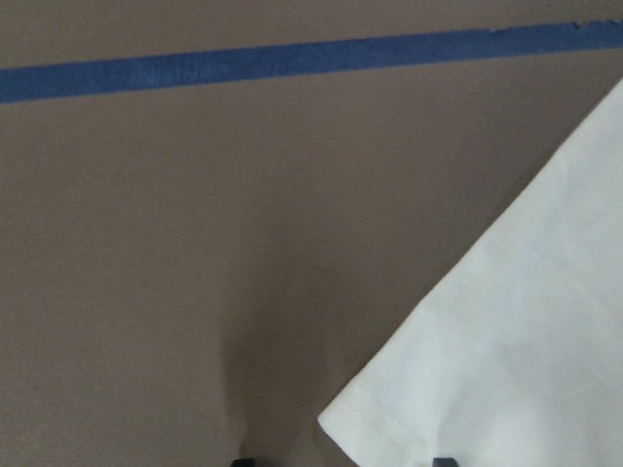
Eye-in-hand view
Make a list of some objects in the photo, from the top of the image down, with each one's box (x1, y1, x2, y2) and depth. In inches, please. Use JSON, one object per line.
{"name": "blue tape strip", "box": [0, 21, 623, 103], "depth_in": 5.4}
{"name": "white cloth", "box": [319, 81, 623, 467], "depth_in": 6.2}

